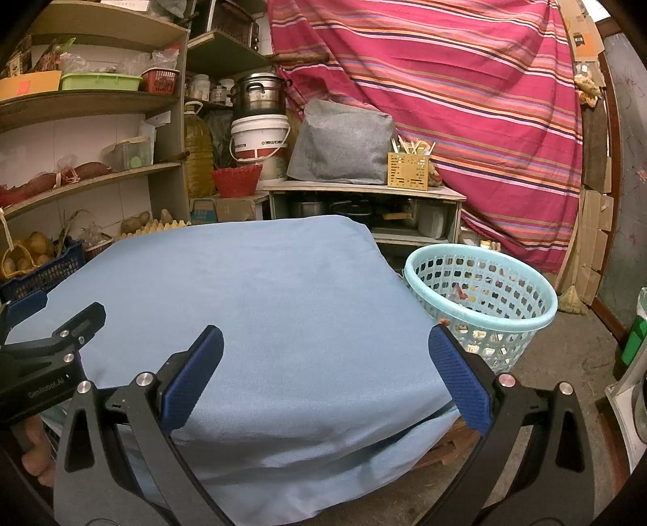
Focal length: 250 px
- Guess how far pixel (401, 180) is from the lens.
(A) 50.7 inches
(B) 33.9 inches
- (B) 33.9 inches
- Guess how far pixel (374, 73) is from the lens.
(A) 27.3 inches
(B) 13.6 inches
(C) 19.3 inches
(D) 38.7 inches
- (D) 38.7 inches
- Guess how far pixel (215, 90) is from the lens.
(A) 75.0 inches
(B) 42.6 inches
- (B) 42.6 inches
